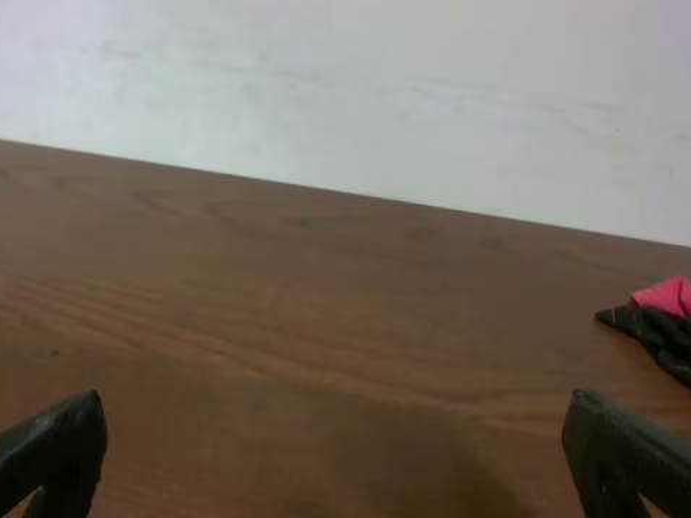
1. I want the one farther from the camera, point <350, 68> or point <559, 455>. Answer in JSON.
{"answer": "point <350, 68>"}
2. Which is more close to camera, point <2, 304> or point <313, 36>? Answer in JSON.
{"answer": "point <2, 304>"}
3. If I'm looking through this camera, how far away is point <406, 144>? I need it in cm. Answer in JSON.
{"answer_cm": 57.5}
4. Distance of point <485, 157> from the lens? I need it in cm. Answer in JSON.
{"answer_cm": 57.0}
